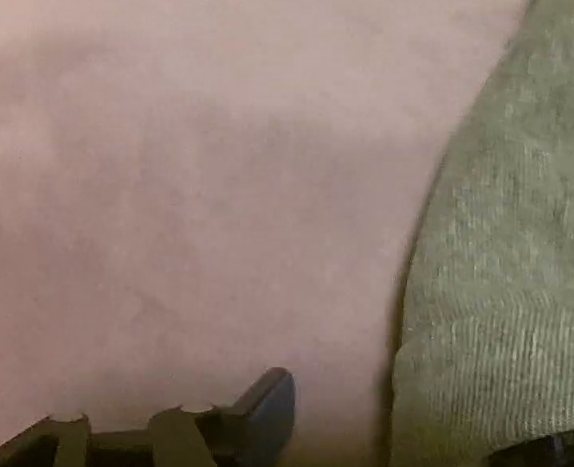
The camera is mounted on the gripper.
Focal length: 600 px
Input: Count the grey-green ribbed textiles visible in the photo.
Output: One
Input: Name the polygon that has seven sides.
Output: A heptagon
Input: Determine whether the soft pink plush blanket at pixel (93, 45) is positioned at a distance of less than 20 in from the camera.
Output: yes
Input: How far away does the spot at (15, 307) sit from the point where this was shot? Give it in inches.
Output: 6.7
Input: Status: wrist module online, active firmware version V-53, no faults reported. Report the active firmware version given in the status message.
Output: The active firmware version is V-53.
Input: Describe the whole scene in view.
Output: A soft, dusty pink fabric surface fills most of the view. A grey-green ribbed textile runs along the right side, and dark gripper parts show at the bottom edge. The picture is close up and a little blurry.
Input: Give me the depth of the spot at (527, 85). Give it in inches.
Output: 7.8
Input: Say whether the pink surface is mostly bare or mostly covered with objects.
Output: Mostly bare
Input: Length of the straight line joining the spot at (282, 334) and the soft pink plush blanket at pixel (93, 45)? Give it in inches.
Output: 5.5
